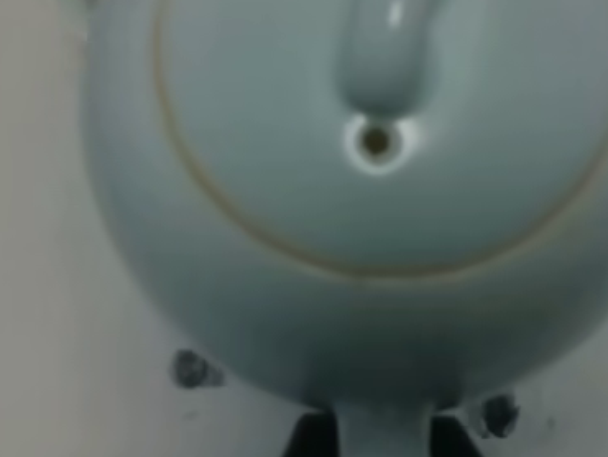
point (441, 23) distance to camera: 0.168 m
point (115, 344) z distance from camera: 0.224 m
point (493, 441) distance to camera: 0.201 m
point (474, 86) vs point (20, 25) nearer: point (474, 86)
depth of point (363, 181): 0.163 m
